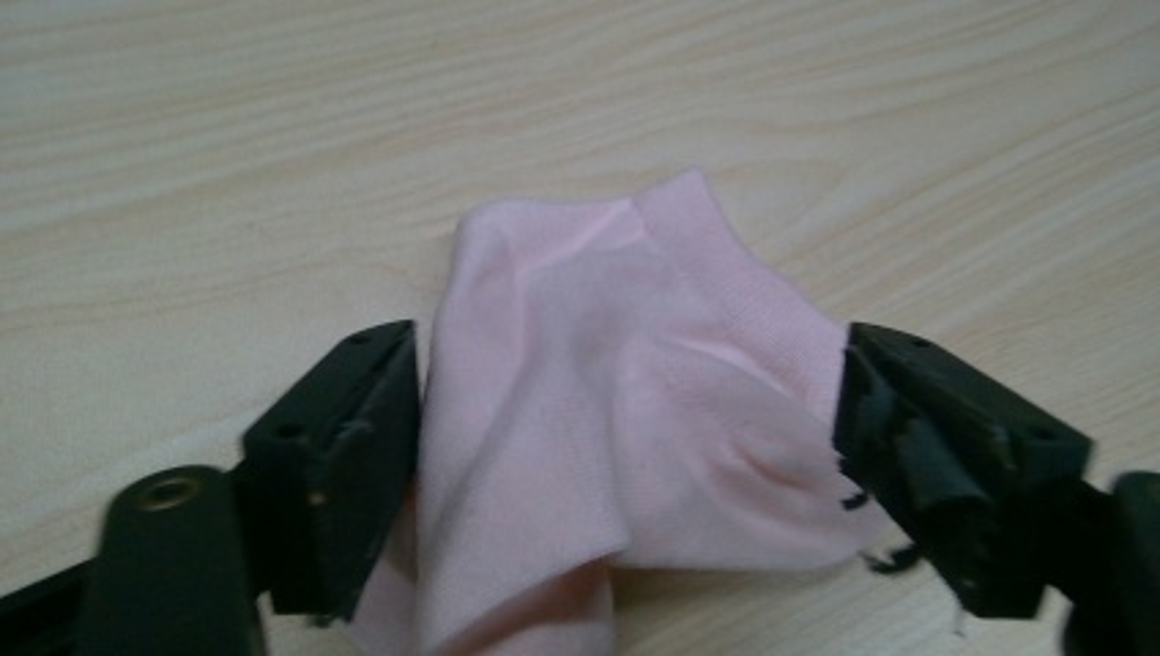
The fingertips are 1.5 centimetres off the tabletop.
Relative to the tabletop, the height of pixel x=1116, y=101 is 0.0 centimetres.
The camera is 12.0 centimetres above the tabletop.
